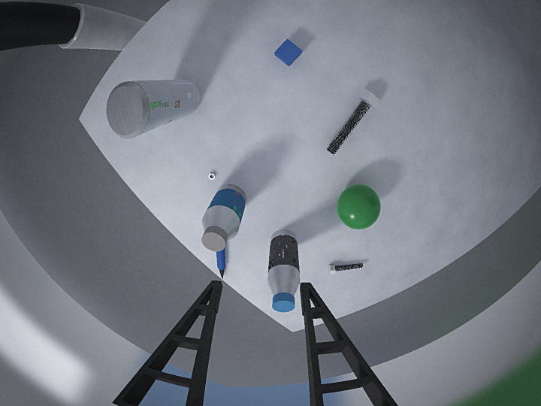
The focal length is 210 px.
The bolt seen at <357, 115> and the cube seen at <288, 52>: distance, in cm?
11.7 centimeters.

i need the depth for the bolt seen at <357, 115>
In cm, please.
24.2 centimeters.

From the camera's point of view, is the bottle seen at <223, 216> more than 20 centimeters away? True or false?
True.

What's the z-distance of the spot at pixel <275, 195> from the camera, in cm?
33.0 centimeters.

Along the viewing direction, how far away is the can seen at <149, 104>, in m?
0.145 meters.

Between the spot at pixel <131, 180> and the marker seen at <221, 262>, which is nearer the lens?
The spot at pixel <131, 180>.

